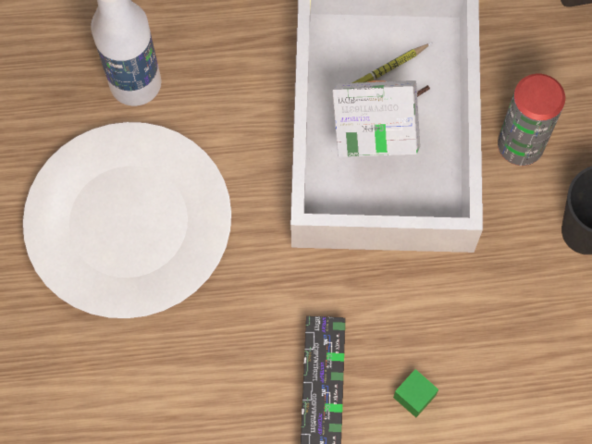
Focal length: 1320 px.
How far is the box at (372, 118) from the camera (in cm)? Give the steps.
True size ≈ 8.7 cm
Edge pixels: (335, 120), (417, 117)
Size in the image = √((417 − 335)² + (120 − 117)²) = 82 px
Distance = focal length × true size / size in the image = 1320 × 8.7 / 82 = 140.0 cm
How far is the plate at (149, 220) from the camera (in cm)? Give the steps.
True size ≈ 22.7 cm
Edge pixels: (23, 220), (230, 220)
Size in the image = 230 − 23 = 207 px
Distance = focal length × true size / size in the image = 1320 × 22.7 / 207 = 144.8 cm
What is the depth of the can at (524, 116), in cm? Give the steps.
True size ≈ 5.0 cm
Edge pixels: (508, 110), (553, 128)
Size in the image = √((553 − 508)² + (128 − 110)²) = 48 px
Distance = focal length × true size / size in the image = 1320 × 5.0 / 48 = 137.5 cm
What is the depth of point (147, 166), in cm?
147.8
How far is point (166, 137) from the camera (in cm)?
148.0
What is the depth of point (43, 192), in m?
1.459
